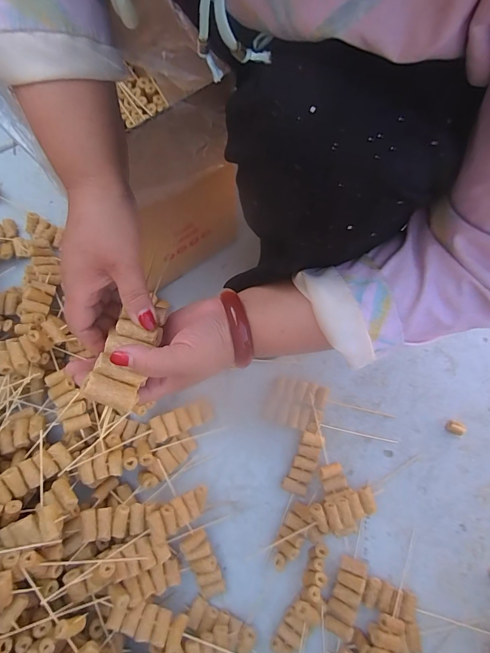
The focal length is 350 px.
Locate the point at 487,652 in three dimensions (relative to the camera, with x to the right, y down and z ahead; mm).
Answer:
(348, 468, 494)

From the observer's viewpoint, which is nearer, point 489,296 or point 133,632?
point 489,296

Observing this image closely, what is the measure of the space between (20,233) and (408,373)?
74.3 cm

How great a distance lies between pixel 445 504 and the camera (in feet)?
1.812

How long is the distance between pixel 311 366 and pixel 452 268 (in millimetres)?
383

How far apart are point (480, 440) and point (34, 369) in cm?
71.5

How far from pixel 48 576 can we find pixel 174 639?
0.577ft

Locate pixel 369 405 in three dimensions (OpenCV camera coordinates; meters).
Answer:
(0.213, 0.135, 0.598)

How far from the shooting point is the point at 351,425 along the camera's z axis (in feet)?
1.891

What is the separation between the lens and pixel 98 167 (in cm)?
25.3

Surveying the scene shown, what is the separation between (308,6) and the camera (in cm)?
15.6

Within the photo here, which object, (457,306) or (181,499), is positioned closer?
(457,306)

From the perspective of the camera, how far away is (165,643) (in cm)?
43.1

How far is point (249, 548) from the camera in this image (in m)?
0.528

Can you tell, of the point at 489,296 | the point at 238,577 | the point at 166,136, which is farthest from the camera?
the point at 238,577

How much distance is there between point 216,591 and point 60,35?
0.633 m

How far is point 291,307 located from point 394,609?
0.504m

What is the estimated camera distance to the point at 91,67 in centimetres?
24.0

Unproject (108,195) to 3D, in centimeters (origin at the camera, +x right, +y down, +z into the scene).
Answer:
(-10.0, -9.5, 25.8)

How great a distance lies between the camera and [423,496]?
0.553 metres

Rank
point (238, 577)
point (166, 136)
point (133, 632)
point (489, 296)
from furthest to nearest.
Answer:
point (238, 577), point (133, 632), point (166, 136), point (489, 296)

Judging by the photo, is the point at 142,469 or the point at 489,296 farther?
the point at 142,469

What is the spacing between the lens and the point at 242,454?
567 mm
